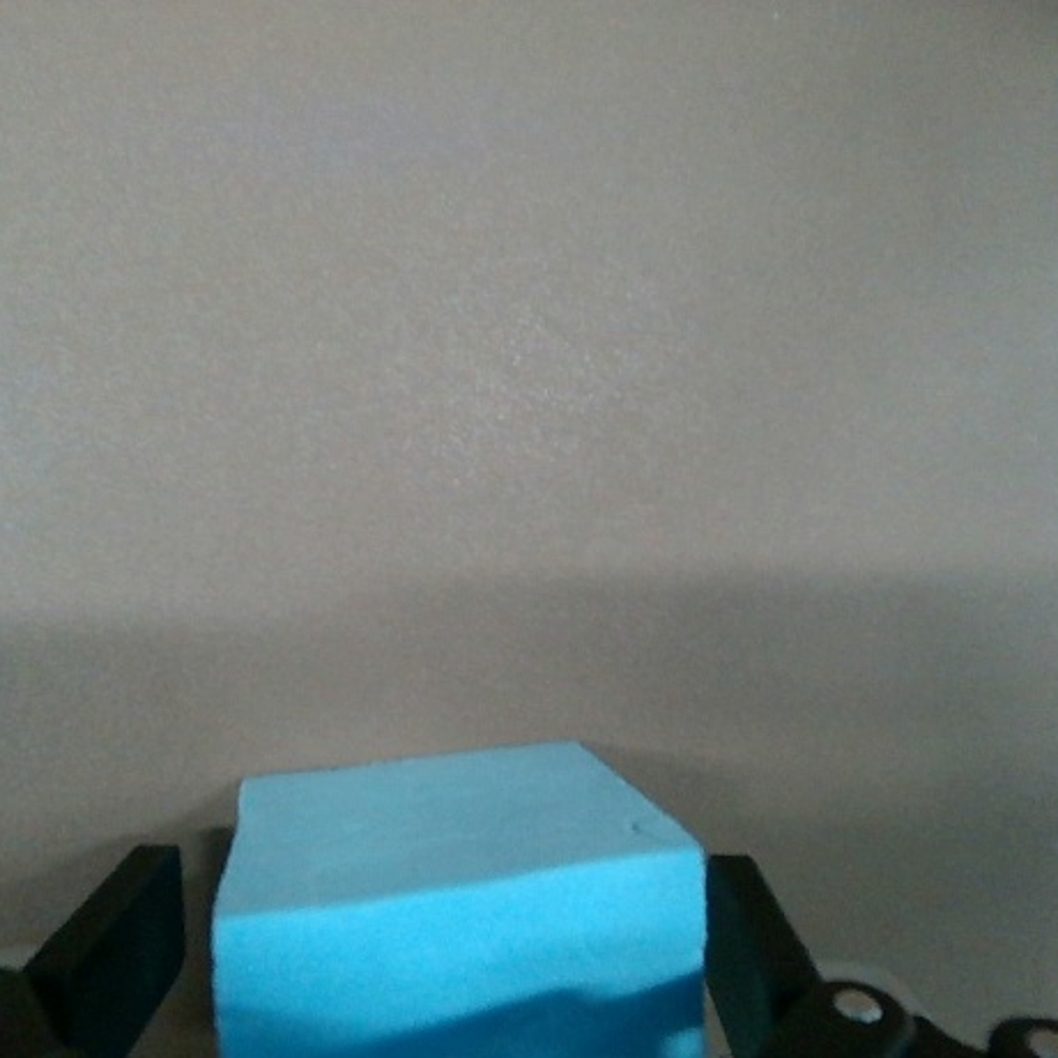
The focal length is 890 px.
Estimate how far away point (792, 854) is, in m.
0.179
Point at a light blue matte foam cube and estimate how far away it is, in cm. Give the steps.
Location: (451, 930)
Endpoints: (215, 923), (702, 923)
Apparent size = 702 − 215 = 487 px
True size ≈ 6.3 cm
Distance from the camera = focal length × true size ÷ apparent size = 890 × 6.3 ÷ 487 = 11.5 cm
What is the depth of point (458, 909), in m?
0.112
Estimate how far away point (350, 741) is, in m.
0.160
